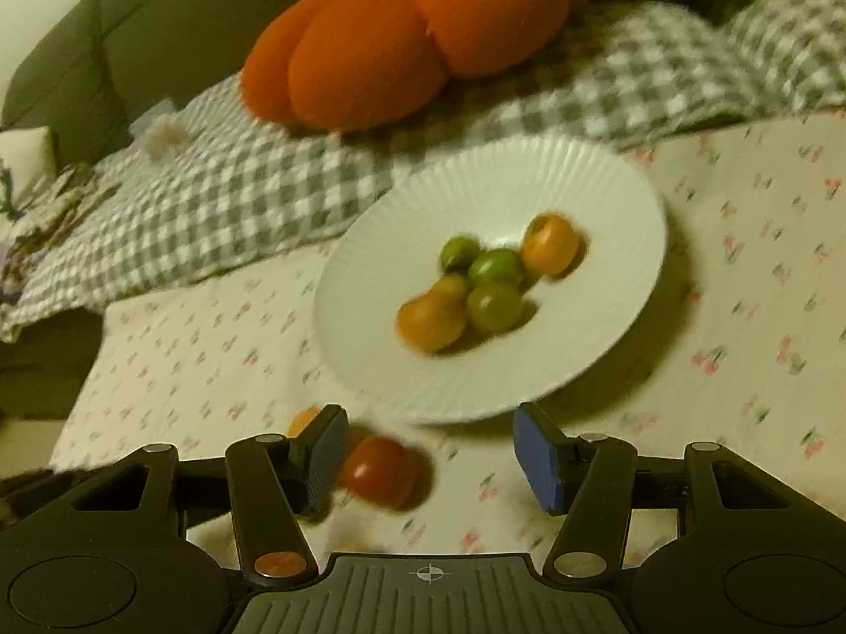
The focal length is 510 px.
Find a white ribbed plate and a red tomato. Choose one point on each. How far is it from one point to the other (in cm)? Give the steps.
White ribbed plate: pixel (603, 189), depth: about 28.6 cm
Red tomato: pixel (380, 470), depth: about 23.2 cm
Gap across the image: about 19.2 cm
Depth gap = 28.6 - 23.2 = 5.4 cm
Total distance = sqrt(gap across the image^2 + depth gap^2) = sqrt(19.2^2 + 5.4^2) = 19.9 cm
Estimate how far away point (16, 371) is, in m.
0.832
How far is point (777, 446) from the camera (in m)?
0.179
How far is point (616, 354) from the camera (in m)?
0.248
